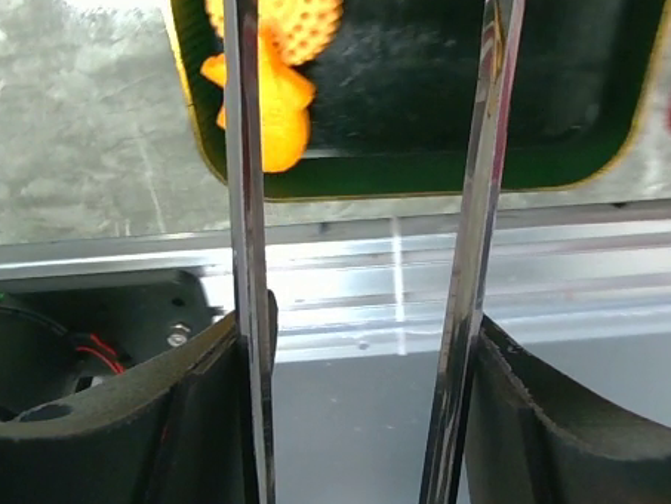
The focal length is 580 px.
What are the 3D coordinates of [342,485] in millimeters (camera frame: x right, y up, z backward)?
(6, -177, -443)

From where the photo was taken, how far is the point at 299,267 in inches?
12.21

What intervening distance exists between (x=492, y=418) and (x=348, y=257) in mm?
210

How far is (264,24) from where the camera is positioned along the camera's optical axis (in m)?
0.21

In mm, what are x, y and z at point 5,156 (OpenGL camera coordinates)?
(-146, 43, -270)

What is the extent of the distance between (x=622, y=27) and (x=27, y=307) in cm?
31.1

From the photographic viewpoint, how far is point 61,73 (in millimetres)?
244

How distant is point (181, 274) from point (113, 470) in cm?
25.1

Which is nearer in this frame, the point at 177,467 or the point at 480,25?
the point at 177,467

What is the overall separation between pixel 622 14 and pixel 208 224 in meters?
0.21

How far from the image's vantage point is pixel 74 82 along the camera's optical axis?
9.71 inches

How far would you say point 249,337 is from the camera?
0.402 ft

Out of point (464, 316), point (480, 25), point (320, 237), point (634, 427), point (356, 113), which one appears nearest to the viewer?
point (634, 427)

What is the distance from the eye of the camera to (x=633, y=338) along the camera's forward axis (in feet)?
1.13

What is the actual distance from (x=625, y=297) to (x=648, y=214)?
5.8cm

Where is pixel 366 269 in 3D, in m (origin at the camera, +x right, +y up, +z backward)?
(0.017, -0.009, -0.310)

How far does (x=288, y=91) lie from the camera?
0.725 feet

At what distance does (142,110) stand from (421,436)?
11.07 inches

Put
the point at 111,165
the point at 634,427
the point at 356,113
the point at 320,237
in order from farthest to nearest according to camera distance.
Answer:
the point at 320,237 → the point at 111,165 → the point at 356,113 → the point at 634,427

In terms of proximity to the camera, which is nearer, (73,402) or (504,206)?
(73,402)

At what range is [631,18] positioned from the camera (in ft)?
0.71

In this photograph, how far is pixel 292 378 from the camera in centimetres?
36.4

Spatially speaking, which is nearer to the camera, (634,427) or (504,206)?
(634,427)
